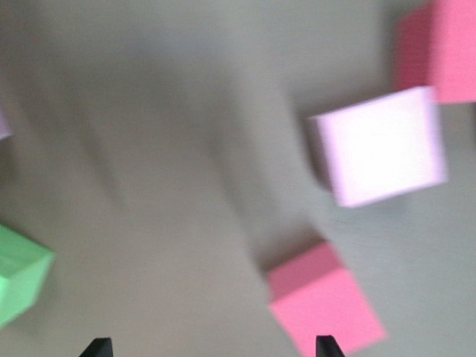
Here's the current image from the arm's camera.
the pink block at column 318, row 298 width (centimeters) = 5.9
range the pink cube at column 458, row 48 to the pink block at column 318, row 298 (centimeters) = 17.3
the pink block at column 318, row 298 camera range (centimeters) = 23.7
